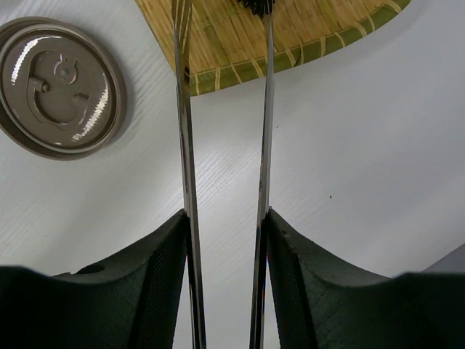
The left/right gap between the gripper fingers and the beige lid located at (63, 90) measures 14.5 centimeters to the left.
From the fingertips, the distance to the yellow woven tray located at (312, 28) comes to 16.5 centimeters.
The fingertips would come level with the beige lid located at (63, 90) after a forward move of 13.9 centimeters.
